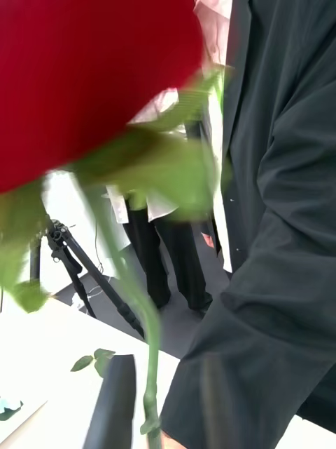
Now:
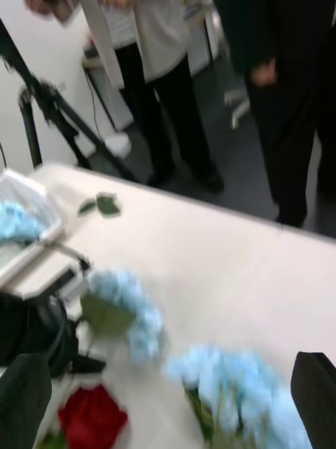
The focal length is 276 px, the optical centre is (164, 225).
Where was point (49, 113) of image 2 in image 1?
[57, 252]
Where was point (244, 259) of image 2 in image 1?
out of view
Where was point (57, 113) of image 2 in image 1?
[65, 251]
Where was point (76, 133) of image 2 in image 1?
[80, 270]
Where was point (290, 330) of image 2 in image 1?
out of view
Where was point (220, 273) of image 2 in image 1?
out of view
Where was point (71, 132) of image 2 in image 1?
[75, 269]
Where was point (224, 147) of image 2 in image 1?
[219, 277]
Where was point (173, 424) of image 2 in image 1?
out of view
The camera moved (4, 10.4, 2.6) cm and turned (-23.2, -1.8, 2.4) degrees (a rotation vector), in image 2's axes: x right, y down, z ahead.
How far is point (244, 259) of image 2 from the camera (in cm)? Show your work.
Match in image 1: out of view, so can't triangulate
Depth by eye ≈ 46.9 cm
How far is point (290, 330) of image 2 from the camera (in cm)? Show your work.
Match in image 1: out of view, so can't triangulate
Depth by eye ≈ 37.1 cm
